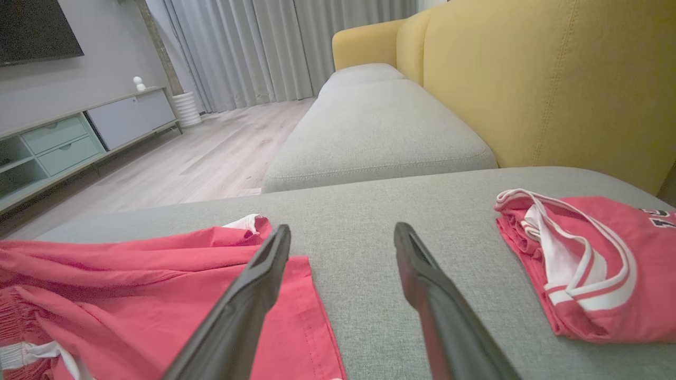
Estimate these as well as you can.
I'd like to know which is nearer the camera: the jersey at (581, 264) or the spot at (228, 123).

The jersey at (581, 264).

Can you tell how far the yellow backrest at (554, 78) is from the camera?

43.4 cm.

How far does the jersey at (581, 264) sit from the shorts at (131, 295)?

39.0 cm.

What's the depth of the shorts at (131, 295) in this frame?

25.1 cm.

